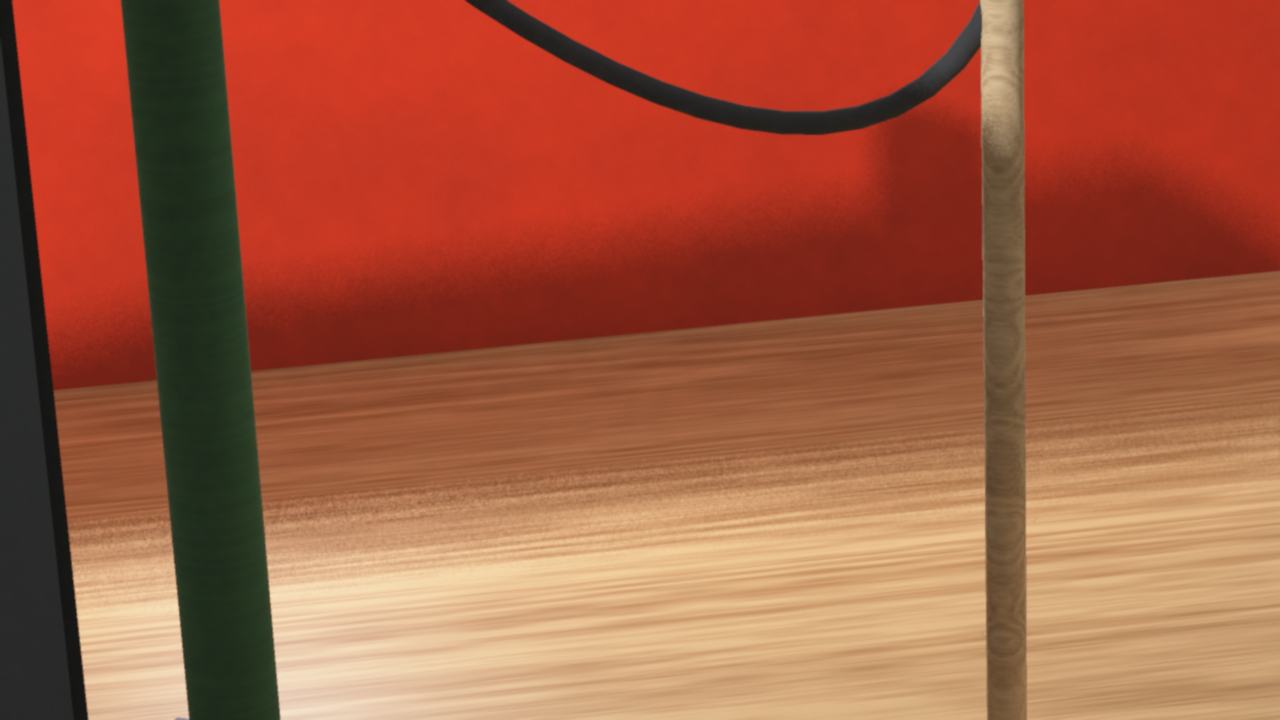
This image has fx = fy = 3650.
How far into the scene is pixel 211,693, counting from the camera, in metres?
approx. 1.19 metres
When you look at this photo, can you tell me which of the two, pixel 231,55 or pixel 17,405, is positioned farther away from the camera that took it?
pixel 231,55
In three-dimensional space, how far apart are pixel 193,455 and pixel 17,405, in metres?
approx. 0.42 metres
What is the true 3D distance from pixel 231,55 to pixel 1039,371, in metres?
approx. 0.38 metres
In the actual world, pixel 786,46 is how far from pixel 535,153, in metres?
approx. 0.12 metres
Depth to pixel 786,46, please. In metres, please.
approx. 1.63 metres
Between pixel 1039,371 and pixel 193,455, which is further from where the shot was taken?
pixel 1039,371
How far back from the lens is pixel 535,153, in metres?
approx. 1.63 metres
